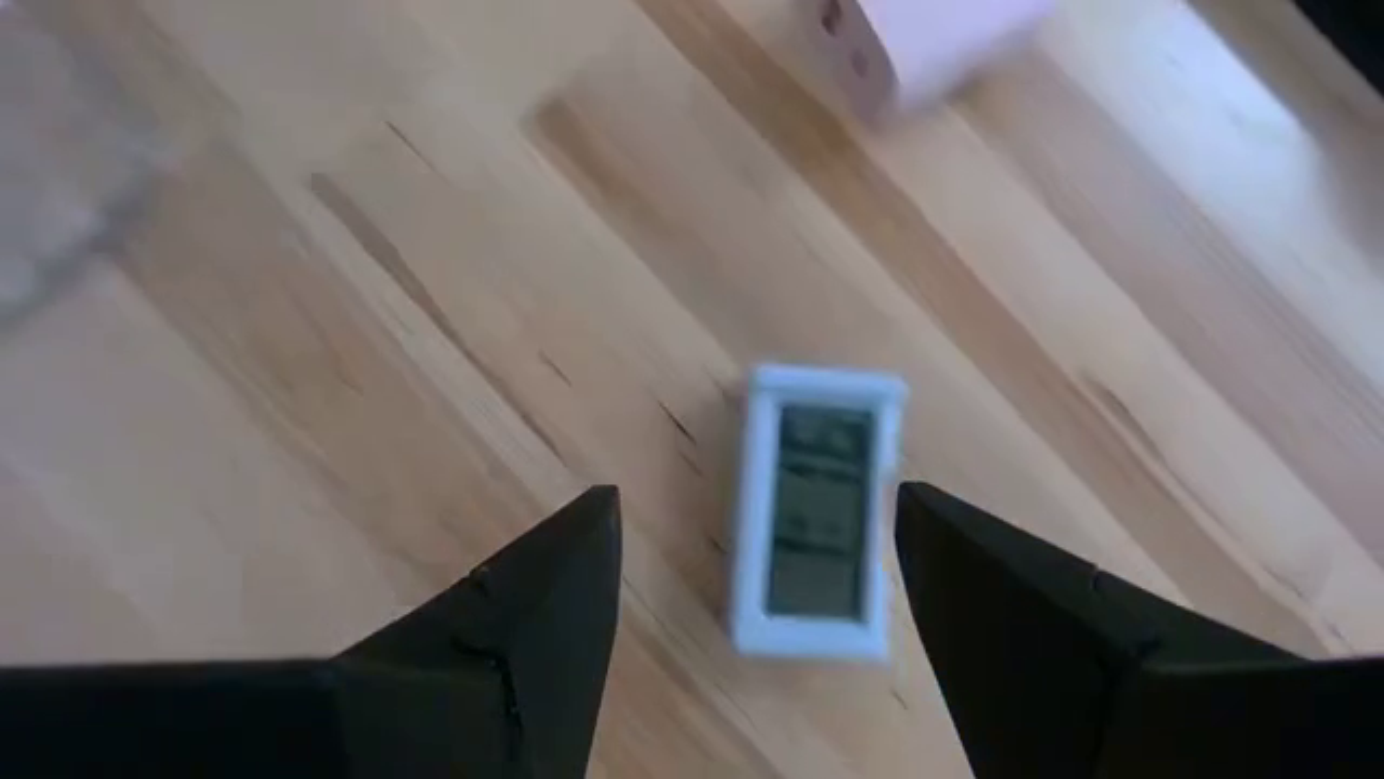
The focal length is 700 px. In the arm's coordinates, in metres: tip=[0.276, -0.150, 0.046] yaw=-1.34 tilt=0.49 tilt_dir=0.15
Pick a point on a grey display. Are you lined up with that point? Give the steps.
Grey display: pixel (818, 539)
Where the gripper would land: (749, 501)
Offset right in the image ≈ 0.015 m
Offset up in the image ≈ -0.009 m
Image right, in the arm's axes = (cos(yaw), sin(yaw)) = (cos(-1.34), sin(-1.34)) = (0.229, -0.973)
Image up, in the arm's axes = (-sin(yaw), cos(yaw)) = (0.973, 0.229)
Move = offset right × image right + offset up × image up = 0.015 × (0.229, -0.973) + (-0.009) × (0.973, 0.229) = (-0.005, -0.017) m
Goal = tip + move = (0.276, -0.150) + (-0.005, -0.017) = (0.271, -0.167) m
Length of the move = √((-0.005)² + (-0.017)²) = 0.018 m
Lined up (within 0.02 m)? 0.018 < 0.02, so yes
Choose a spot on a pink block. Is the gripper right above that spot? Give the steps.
Pink block: pixel (930, 44)
Where the gripper would land: (749, 501)
Offset right in the image ≈ 0.039 m
Offset up in the image ≈ 0.098 m
Image right, in the arm's axes = (cos(yaw), sin(yaw)) = (cos(-1.34), sin(-1.34)) = (0.229, -0.973)
Image up, in the arm's axes = (-sin(yaw), cos(yaw)) = (0.973, 0.229)
Move = offset right × image right + offset up × image up = 0.039 × (0.229, -0.973) + 0.098 × (0.973, 0.229) = (0.104, -0.016) m
Goal = tip + move = (0.276, -0.150) + (0.104, -0.016) = (0.380, -0.166) m
Length of the move = √(0.104² + (-0.016)²) = 0.105 m
Lined up (within 0.02 m)? 0.105 ≥ 0.02, so no
